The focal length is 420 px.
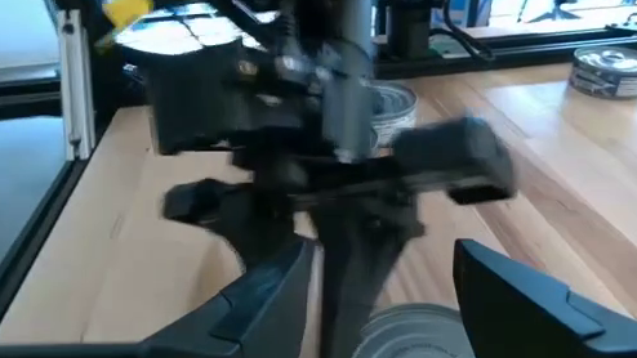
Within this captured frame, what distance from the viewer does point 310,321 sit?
9.43 inches

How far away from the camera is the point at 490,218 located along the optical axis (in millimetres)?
299

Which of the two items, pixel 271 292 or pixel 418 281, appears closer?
pixel 271 292

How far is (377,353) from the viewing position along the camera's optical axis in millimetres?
185

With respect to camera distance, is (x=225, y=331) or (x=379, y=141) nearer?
(x=225, y=331)

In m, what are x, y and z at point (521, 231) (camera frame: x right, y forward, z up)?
(0.144, 0.287, -0.037)

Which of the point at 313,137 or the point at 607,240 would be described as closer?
the point at 313,137

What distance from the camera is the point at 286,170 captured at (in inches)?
7.15

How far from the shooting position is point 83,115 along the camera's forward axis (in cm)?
41.7

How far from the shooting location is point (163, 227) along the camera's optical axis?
317 mm

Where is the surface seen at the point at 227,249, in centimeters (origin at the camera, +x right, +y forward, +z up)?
(-6.2, 29.2, -4.8)

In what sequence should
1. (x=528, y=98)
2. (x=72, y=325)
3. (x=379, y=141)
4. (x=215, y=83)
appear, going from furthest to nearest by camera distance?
(x=528, y=98) → (x=379, y=141) → (x=72, y=325) → (x=215, y=83)

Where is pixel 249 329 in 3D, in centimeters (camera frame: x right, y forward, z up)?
(-1.0, 6.2, -2.2)

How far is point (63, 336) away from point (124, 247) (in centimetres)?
7.1

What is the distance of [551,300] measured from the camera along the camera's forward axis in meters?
0.07

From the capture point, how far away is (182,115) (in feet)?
0.48

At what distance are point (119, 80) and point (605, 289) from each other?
0.50 meters

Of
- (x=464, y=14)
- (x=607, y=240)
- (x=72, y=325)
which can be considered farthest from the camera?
(x=464, y=14)

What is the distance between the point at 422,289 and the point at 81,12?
426 mm

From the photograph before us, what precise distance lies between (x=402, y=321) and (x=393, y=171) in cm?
8.4

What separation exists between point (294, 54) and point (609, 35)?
2.025ft

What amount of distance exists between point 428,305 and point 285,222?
0.268 feet

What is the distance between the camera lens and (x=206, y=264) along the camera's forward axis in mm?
282
